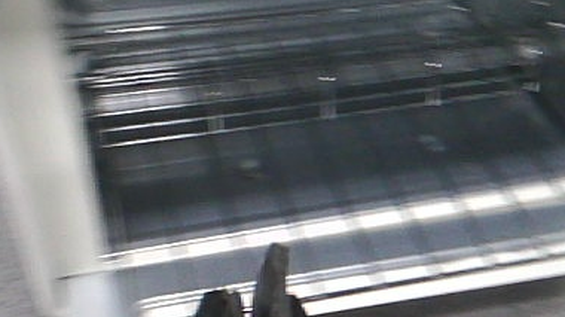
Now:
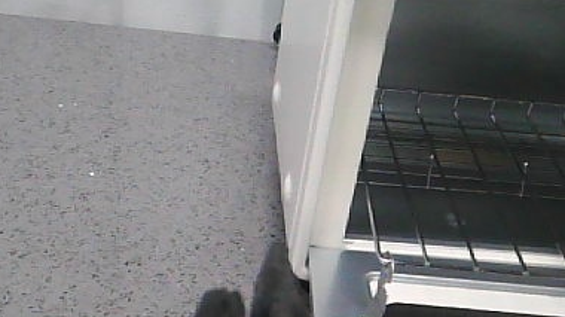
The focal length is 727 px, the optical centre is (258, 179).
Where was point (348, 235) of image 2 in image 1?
[108, 249]
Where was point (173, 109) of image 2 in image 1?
out of view
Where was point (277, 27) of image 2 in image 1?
out of view
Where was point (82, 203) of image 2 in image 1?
out of view
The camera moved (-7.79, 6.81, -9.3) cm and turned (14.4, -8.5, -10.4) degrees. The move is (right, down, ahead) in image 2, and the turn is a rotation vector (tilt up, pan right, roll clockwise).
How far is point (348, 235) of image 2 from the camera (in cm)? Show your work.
Match in image 1: (108, 249)
Lens distortion: small
Without the rotation = (108, 249) rotated by (-14.4, 8.5, 10.4) degrees = (185, 418)
Parallax in y = 418 - 235 = 183 px
Pixels from centre = 418 - 179 = 239 px
Depth = (focal length * move down - pixels from centre * move ahead) / parallax = (727 * 6.81 - 239 * (-9.3)) / 183 = (4950.87 - (-2222.7)) / 183 = 7173.57 / 183 = 39.2 cm
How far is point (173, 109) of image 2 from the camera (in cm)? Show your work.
Match in image 1: out of view, so can't triangulate
Depth: about 58.8 cm
